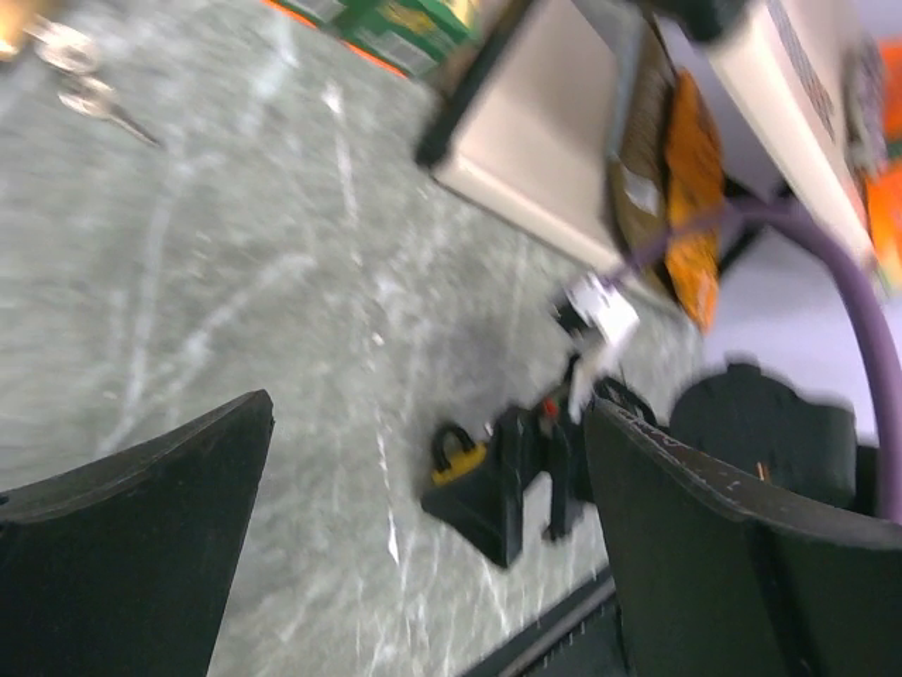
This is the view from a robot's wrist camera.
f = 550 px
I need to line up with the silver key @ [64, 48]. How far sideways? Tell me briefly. 17.9 centimeters left, approximately.
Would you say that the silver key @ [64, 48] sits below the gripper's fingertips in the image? No.
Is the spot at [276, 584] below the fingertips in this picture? Yes.
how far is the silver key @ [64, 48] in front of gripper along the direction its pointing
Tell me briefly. Roughly 18.7 centimeters.
